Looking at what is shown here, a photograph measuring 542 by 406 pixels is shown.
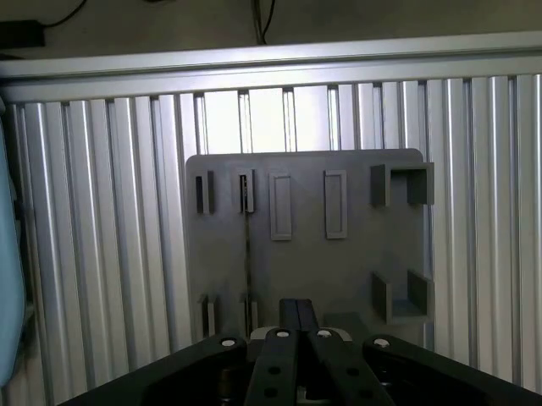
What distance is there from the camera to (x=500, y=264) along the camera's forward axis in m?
0.302

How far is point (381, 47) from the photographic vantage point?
0.291 meters

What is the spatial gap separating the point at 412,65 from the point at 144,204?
0.270 meters

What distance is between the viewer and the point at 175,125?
0.970 ft

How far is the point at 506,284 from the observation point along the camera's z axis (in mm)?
303

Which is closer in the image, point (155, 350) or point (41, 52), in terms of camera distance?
point (155, 350)

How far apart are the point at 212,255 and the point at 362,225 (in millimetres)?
135

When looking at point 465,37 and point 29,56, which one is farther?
point 29,56

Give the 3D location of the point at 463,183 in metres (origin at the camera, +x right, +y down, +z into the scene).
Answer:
(0.175, -0.021, 0.299)

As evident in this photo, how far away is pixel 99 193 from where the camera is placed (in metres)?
0.299

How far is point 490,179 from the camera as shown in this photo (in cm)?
30.0

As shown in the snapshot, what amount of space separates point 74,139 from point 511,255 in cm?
41.1

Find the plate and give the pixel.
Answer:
(305, 271)

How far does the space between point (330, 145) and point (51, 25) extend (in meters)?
1.299

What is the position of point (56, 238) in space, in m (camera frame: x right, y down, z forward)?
(-0.195, 0.029, 0.301)

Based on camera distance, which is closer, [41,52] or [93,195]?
[93,195]

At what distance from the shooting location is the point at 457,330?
0.305m

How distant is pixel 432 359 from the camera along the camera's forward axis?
0.091 m
